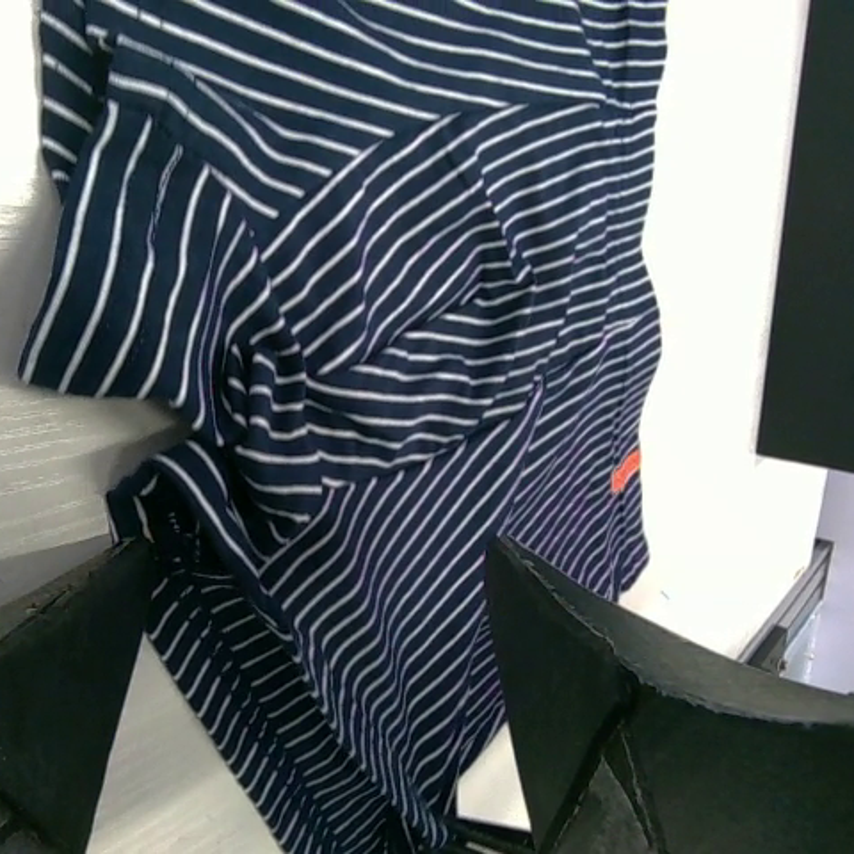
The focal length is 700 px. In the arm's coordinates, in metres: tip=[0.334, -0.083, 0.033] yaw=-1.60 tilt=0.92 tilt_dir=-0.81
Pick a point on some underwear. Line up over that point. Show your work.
Underwear: at (397, 356)
Where the gripper would land: (257, 520)
Offset right in the image ≈ 0.049 m
Offset up in the image ≈ 0.034 m
Image right, in the arm's axes = (cos(yaw), sin(yaw)) = (cos(-1.60), sin(-1.60)) = (-0.029, -1.000)
Image up, in the arm's axes = (-sin(yaw), cos(yaw)) = (1.000, -0.029)
Move = offset right × image right + offset up × image up = 0.049 × (-0.029, -1.000) + 0.034 × (1.000, -0.029) = (0.033, -0.050) m
New position = tip + move = (0.334, -0.083) + (0.033, -0.050) = (0.367, -0.133) m
Distance to move = √(0.033² + (-0.050)²) = 0.060 m
Already lined up (within 0.02 m)? 0.060 ≥ 0.02, so no
